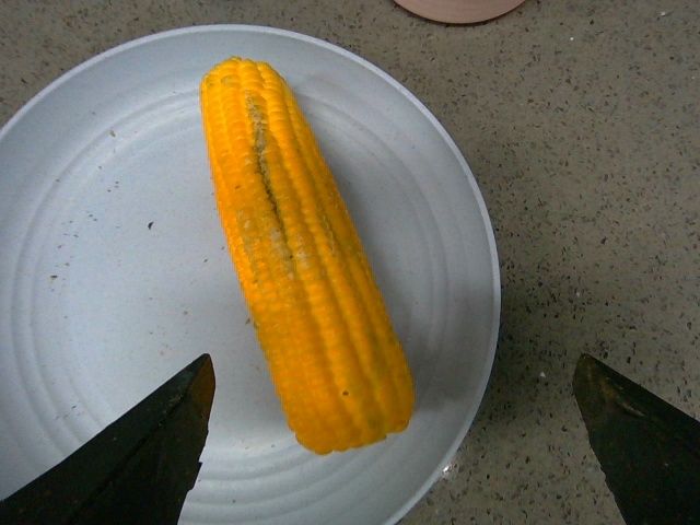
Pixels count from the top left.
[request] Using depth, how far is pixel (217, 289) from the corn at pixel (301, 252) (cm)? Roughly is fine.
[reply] 7 cm.
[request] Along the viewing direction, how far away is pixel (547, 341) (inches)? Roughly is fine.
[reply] 8 in.
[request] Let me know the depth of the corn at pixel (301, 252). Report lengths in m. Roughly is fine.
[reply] 0.15 m.
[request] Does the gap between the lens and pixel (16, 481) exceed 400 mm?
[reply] No.
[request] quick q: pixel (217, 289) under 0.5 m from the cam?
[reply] Yes.
